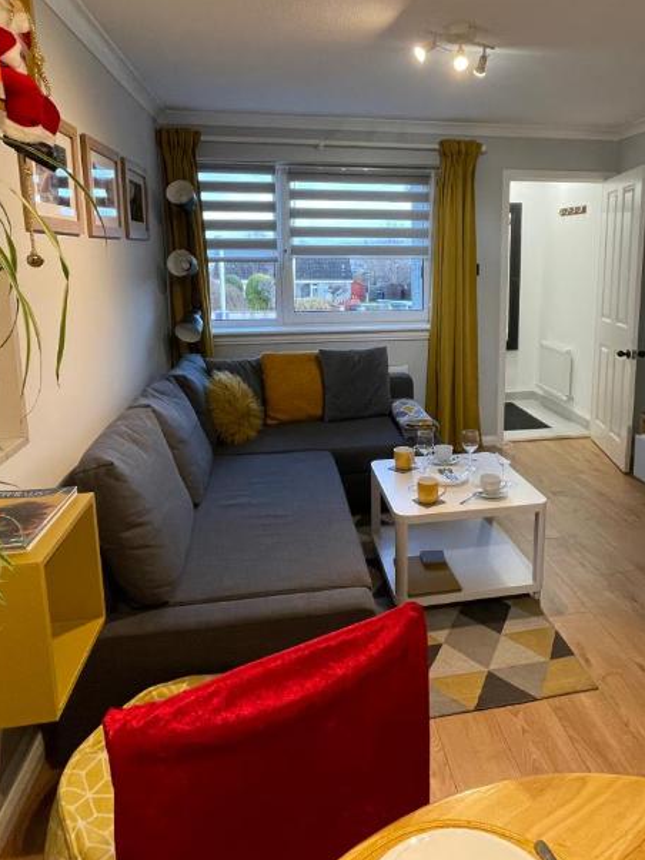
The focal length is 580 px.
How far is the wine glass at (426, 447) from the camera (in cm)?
294.9
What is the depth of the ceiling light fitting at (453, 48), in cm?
245.6
